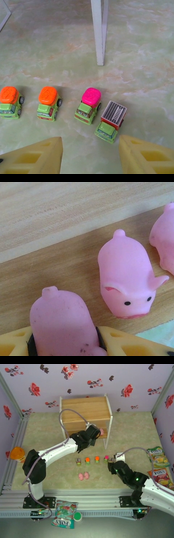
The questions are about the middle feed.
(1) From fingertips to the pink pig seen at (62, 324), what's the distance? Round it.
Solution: Estimated at 0.02 metres.
